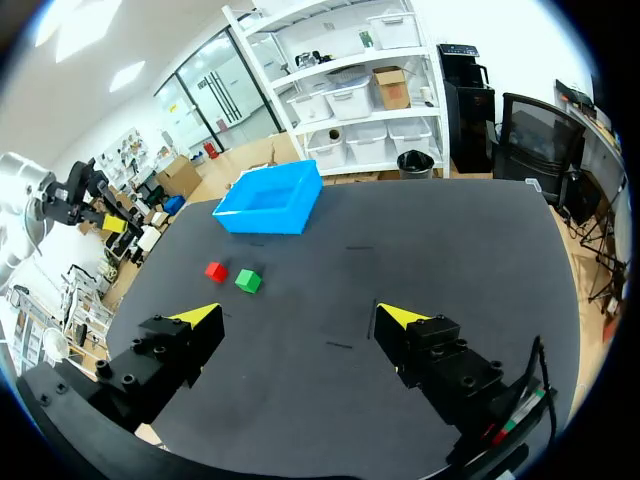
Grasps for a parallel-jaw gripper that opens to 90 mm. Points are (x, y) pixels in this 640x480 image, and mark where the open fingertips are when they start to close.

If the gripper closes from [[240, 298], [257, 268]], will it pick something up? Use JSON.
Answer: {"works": true}

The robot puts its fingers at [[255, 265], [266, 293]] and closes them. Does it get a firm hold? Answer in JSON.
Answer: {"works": false, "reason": "slips"}

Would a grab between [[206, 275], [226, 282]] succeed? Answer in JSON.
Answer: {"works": true}

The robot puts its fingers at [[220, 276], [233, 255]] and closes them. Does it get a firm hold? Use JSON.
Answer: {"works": false, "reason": "finger_hits_object"}

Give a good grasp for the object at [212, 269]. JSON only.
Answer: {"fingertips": [[205, 280], [233, 268]]}

